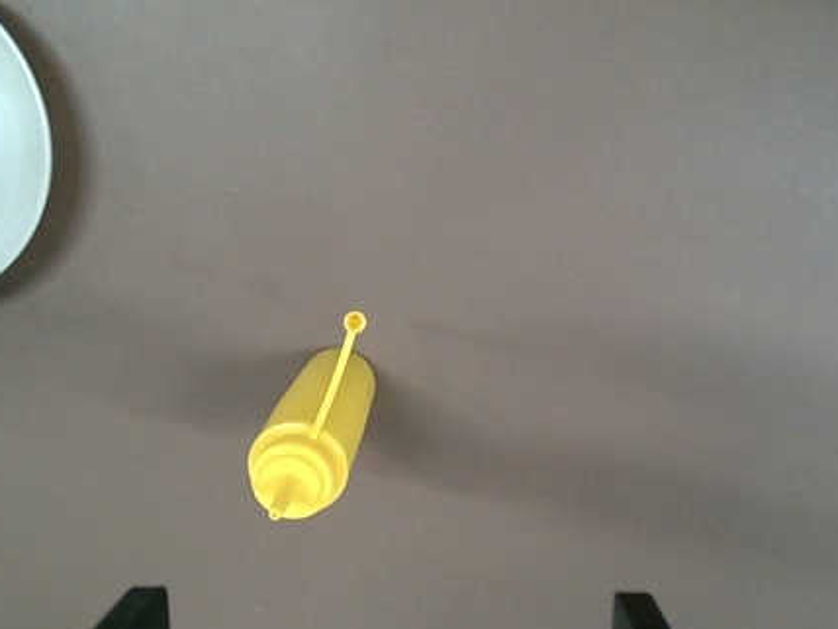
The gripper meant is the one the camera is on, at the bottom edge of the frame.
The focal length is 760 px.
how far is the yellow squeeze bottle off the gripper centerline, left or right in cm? It's 5.4 centimeters to the left.
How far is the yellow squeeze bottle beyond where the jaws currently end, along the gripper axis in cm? Something like 17.7 centimeters.
